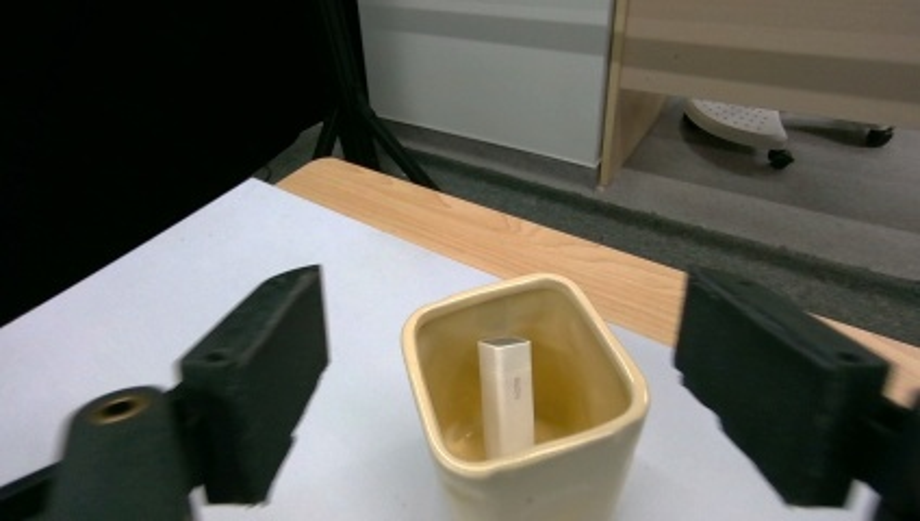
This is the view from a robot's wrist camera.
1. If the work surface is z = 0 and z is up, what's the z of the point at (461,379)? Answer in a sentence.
Measured up from the work surface, the point at (461,379) is at 5.7 cm.
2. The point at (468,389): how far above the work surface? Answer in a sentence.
Relative to the work surface, the height of the point at (468,389) is 4.6 cm.
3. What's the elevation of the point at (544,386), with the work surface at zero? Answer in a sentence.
Measured up from the work surface, the point at (544,386) is at 3.6 cm.
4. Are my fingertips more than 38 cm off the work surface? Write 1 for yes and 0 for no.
0
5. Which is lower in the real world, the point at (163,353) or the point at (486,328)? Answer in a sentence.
The one that's lower is the point at (163,353).
